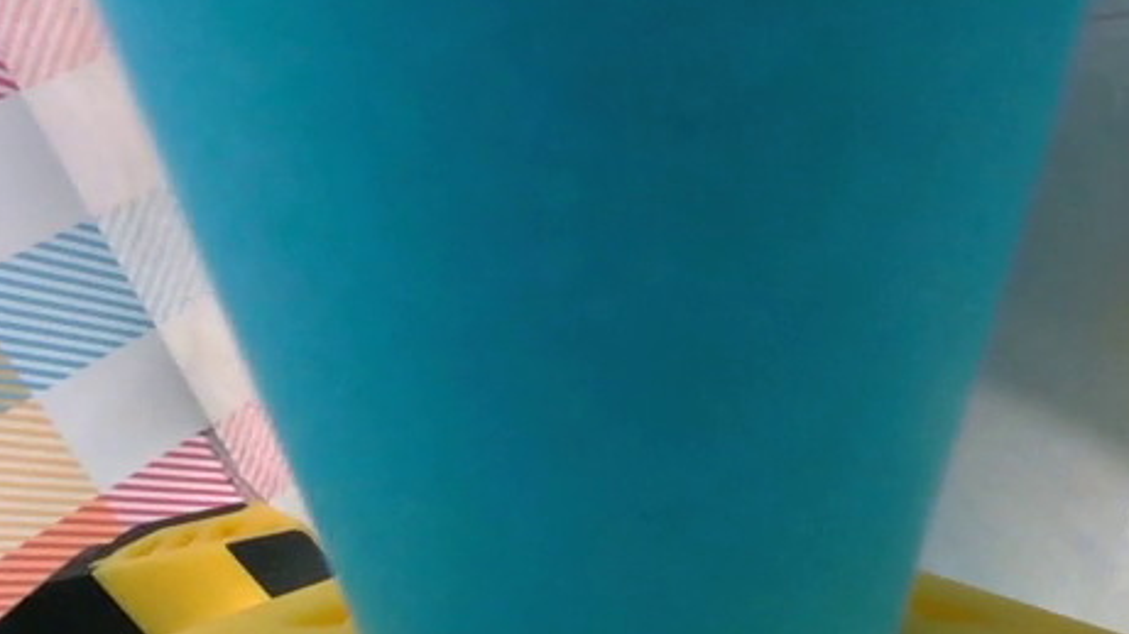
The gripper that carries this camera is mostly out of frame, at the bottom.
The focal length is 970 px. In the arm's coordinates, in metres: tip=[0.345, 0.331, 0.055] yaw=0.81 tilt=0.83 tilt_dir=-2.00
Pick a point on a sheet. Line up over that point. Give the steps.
Sheet: pixel (628, 145)
Where the gripper would land: (877, 381)
Gap right in the picture ≈ 0.011 m (measured parallel to the ground, though from here the point appears left of the landing spot)
Gap up in the picture ≈ 0.063 m
Picture right, in the arm's axes = (cos(yaw), sin(yaw)) = (cos(0.81), sin(0.81)) = (0.689, 0.724)
Picture up, in the arm's axes = (-sin(yaw), cos(yaw)) = (-0.724, 0.689)
Move = gap right × picture right + gap up × picture up = 0.011 × (0.689, 0.724) + 0.063 × (-0.724, 0.689) = (-0.038, 0.051) m
Target = tip + move = (0.345, 0.331) + (-0.038, 0.051) = (0.307, 0.382) m
Distance to move = √((-0.038)² + 0.051²) = 0.064 m
Lined up before the move (within 0.02 m)? 0.064 ≥ 0.02, so no
